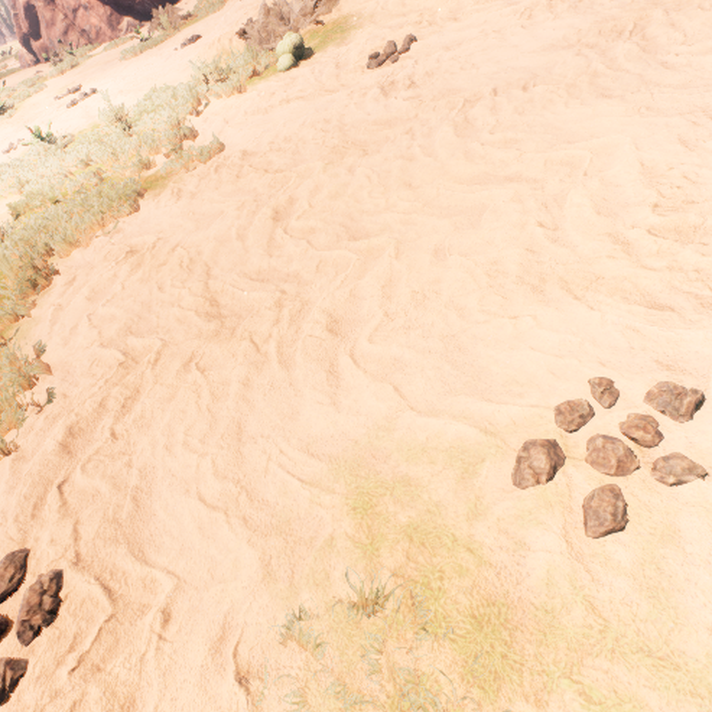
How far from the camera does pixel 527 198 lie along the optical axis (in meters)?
2.60

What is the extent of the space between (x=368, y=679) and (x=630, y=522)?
82 cm

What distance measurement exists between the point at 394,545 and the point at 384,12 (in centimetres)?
699

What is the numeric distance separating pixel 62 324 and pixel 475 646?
3050 mm

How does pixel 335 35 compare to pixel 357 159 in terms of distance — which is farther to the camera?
pixel 335 35

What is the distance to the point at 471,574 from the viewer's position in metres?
1.29

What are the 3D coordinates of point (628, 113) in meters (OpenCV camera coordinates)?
(1.59, -1.41, 2.94)

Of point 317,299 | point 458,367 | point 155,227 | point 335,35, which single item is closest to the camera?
point 458,367

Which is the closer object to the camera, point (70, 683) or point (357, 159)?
point (70, 683)

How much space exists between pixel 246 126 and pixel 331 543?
4763mm

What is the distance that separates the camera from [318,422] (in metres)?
1.83

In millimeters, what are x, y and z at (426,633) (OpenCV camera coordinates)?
(183, 730, 1177)

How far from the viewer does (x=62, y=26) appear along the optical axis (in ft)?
53.7

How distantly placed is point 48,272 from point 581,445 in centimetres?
388

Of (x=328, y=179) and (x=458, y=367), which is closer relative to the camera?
(x=458, y=367)

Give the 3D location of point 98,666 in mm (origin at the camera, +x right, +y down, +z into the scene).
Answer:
(-817, 987, 1351)

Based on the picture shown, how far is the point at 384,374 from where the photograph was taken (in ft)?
6.42

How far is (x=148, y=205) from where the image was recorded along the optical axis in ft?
13.6

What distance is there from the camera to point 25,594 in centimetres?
149

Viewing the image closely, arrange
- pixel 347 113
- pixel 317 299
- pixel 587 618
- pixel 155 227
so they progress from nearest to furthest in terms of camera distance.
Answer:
pixel 587 618
pixel 317 299
pixel 155 227
pixel 347 113

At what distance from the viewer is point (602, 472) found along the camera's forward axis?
1411 millimetres

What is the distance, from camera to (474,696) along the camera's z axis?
110 centimetres

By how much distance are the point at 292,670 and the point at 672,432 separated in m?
1.33
